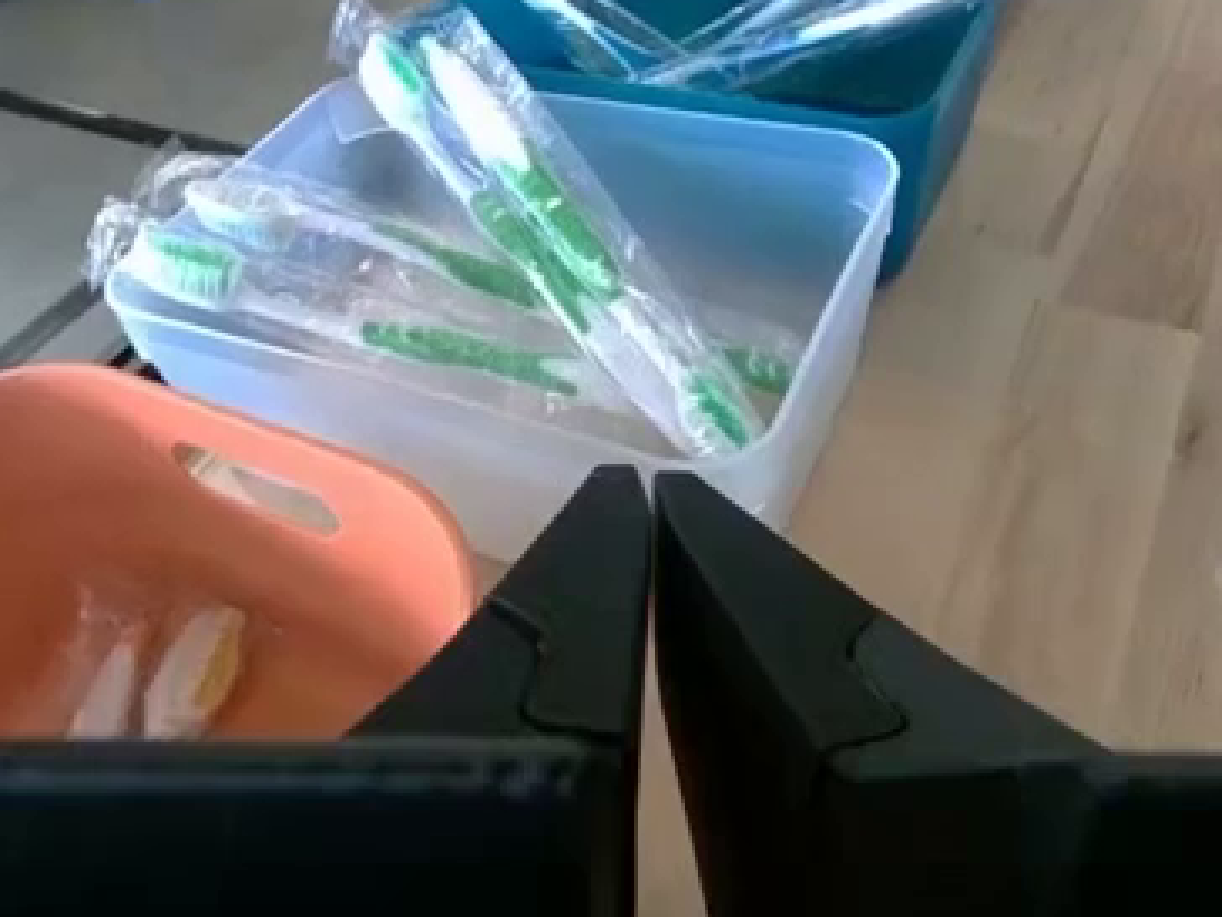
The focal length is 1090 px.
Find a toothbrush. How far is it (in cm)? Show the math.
Position in the image: (182, 267)
Endpoints: (135, 251), (621, 407)
Apparent size = √((621 - 135)² + (407 - 251)²) = 510 px
Real size ≈ 13.4 cm
Depth = focal length · real size / apparent size = 1090 · 13.4 / 510 = 28.6 cm
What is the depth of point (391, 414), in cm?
26.3
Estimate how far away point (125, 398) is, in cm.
23.8
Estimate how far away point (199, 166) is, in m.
0.311
